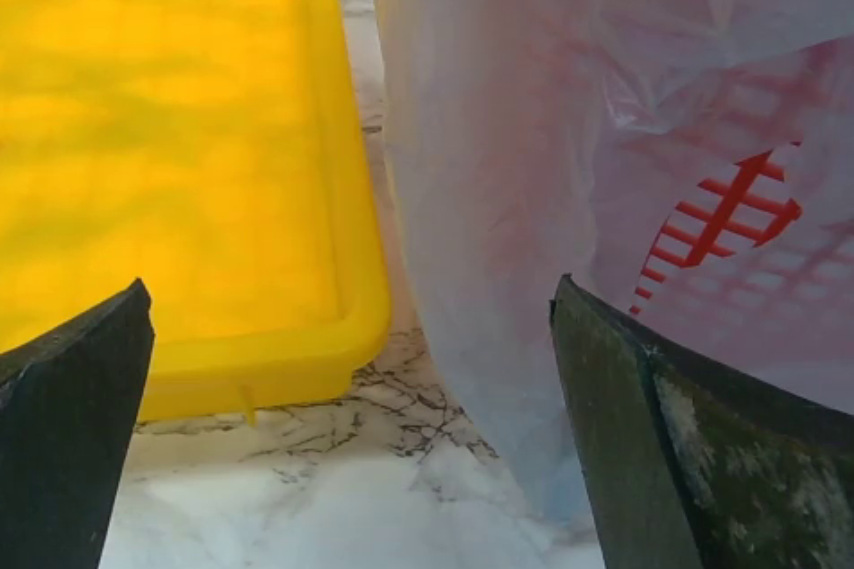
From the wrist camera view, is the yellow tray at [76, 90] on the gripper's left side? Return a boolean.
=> true
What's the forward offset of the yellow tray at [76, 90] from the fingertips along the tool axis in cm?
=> It's 21.0 cm.
